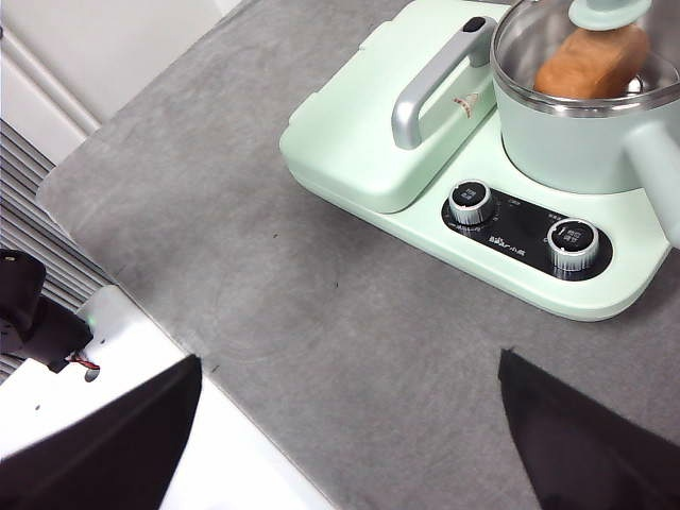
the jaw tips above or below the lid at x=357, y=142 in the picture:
Below.
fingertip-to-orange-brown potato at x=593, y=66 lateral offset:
Right: 7in.
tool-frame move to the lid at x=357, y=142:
Right: 0in, up: 0in and forward: 14in.
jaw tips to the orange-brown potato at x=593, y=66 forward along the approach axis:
10in.
